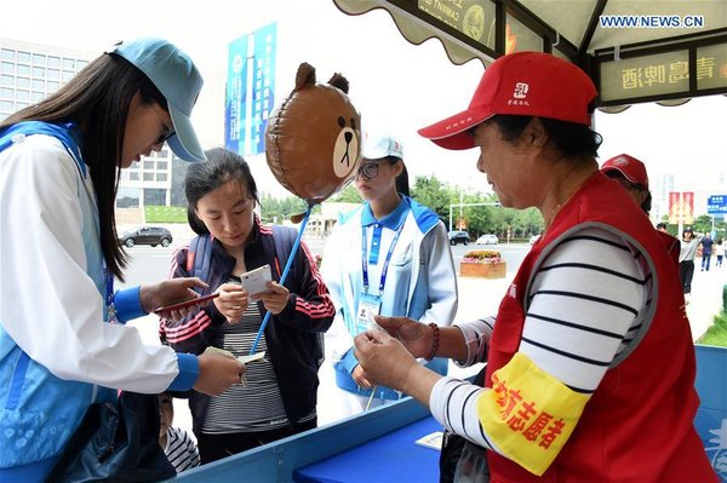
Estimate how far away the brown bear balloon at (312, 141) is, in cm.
122.6
